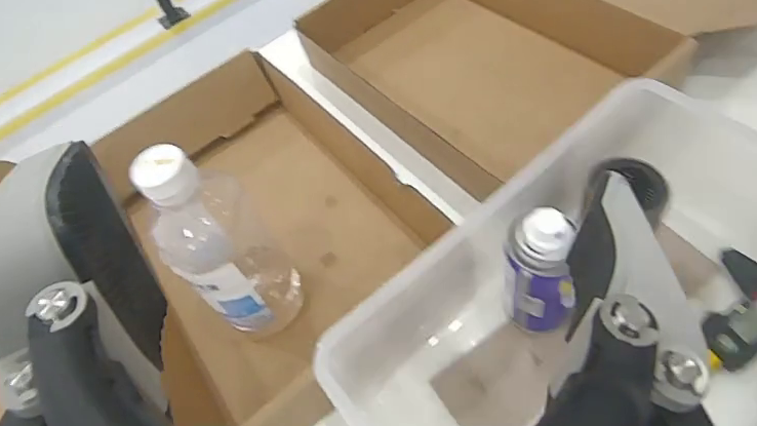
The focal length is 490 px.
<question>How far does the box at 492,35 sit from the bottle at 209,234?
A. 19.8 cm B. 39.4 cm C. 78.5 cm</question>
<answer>B</answer>
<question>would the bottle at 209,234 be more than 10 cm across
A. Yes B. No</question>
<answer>B</answer>
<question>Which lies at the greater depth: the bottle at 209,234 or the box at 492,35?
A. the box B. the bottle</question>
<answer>A</answer>
